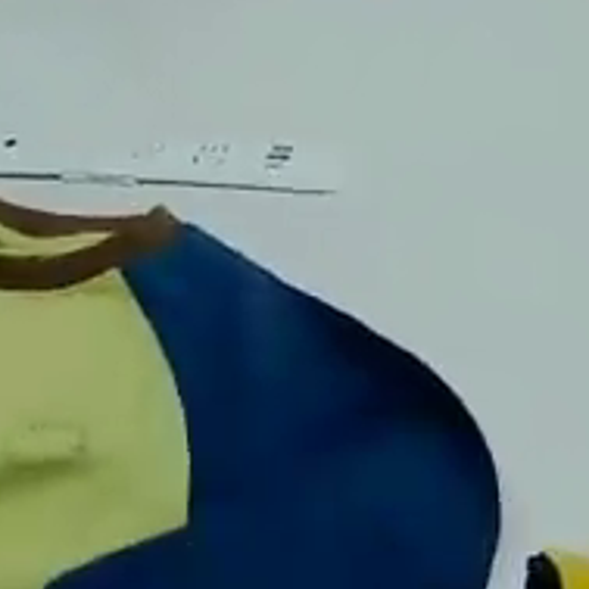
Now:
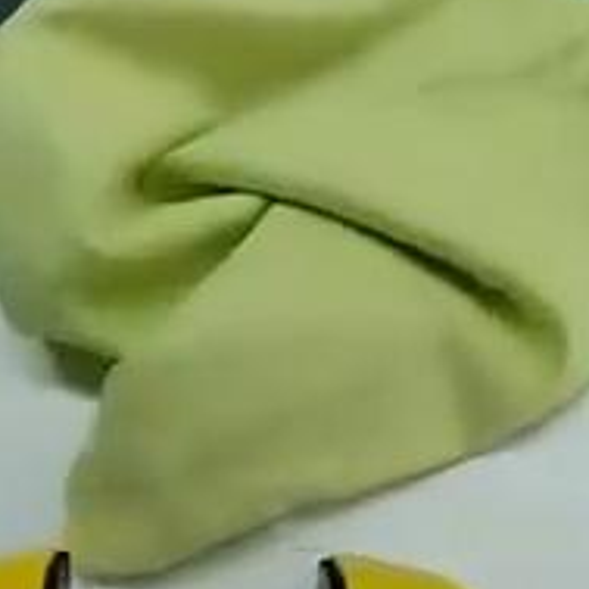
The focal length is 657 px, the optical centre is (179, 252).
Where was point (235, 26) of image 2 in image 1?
out of view
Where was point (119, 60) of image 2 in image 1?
out of view
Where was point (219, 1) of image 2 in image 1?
out of view
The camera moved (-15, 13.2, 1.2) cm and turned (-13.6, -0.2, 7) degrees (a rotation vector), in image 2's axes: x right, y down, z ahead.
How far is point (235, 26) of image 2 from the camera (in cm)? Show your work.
Match in image 1: out of view, so can't triangulate
Depth: about 19.9 cm
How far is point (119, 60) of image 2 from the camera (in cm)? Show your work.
Match in image 1: out of view, so can't triangulate
Depth: about 19.1 cm
